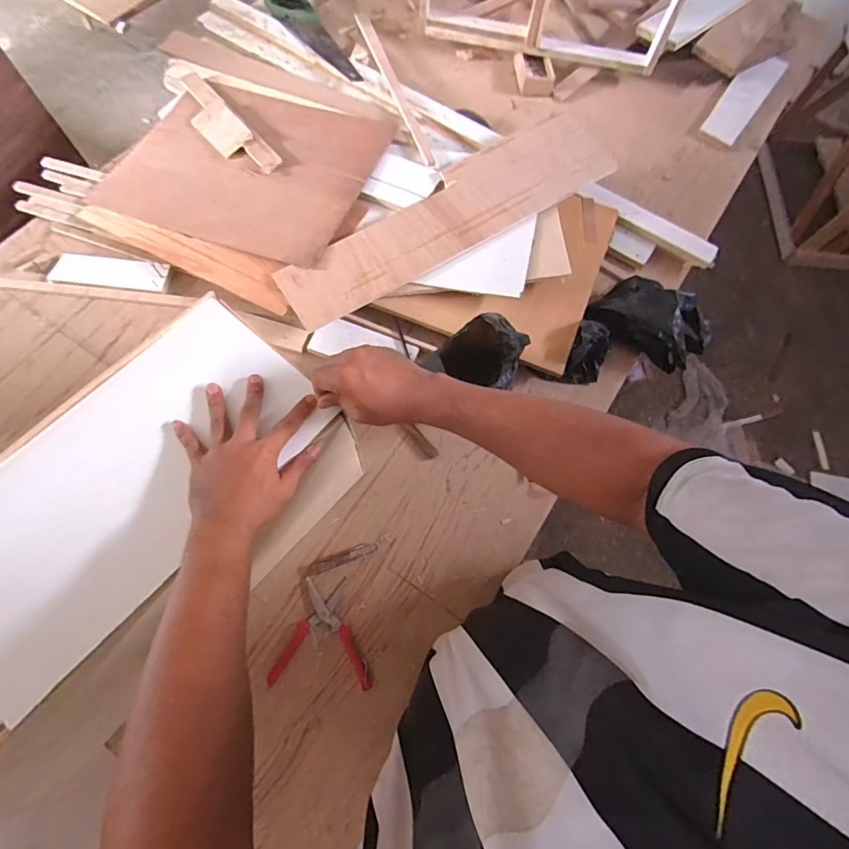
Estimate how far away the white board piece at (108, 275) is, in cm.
88.9
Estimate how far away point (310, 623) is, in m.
0.691
